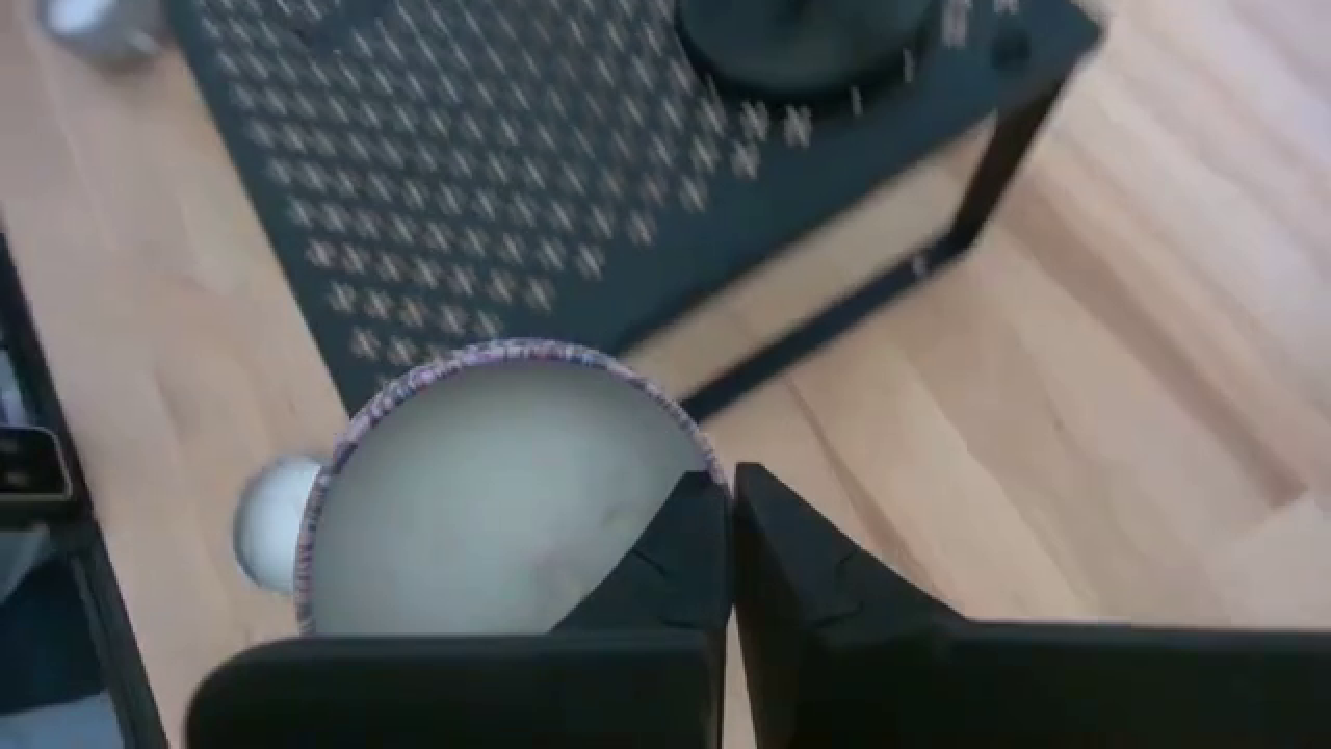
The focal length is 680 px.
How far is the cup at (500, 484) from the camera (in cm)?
10.6
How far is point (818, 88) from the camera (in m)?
0.165
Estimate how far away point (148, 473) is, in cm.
34.0
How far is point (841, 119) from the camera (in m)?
0.168
